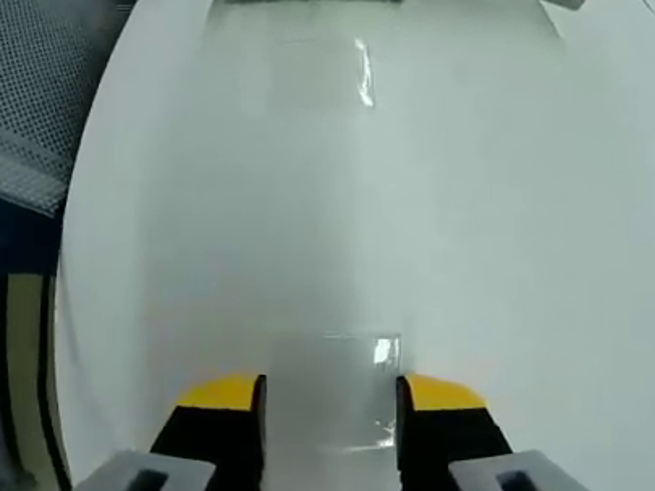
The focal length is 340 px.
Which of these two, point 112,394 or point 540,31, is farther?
point 540,31

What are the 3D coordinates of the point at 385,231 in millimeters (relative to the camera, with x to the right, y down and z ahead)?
(24, -6, 139)

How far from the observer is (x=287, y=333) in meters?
0.130

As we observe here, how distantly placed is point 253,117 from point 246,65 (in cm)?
3.5

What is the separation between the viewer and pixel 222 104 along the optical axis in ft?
0.500

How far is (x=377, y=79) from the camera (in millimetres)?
155

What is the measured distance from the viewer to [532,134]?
15.0cm

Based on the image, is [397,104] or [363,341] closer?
[363,341]

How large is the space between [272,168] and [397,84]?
76 millimetres

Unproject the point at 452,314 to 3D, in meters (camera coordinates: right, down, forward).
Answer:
(0.051, 0.028, 0.131)

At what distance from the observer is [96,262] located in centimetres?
13.5

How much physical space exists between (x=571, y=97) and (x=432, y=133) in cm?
10.9

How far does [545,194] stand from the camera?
0.467 feet

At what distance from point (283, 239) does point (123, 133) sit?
107 millimetres

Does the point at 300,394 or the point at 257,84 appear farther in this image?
the point at 257,84

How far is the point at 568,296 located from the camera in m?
0.132

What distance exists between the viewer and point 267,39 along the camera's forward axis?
6.38 inches

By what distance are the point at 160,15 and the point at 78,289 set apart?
18.2 centimetres

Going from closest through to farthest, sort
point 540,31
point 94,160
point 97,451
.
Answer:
point 97,451, point 94,160, point 540,31

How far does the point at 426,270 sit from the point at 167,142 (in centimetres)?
13.3

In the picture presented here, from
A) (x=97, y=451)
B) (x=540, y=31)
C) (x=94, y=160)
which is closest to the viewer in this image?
(x=97, y=451)

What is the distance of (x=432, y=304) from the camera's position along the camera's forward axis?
0.132 meters

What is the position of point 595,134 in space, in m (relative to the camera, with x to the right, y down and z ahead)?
(0.164, -0.064, 0.151)
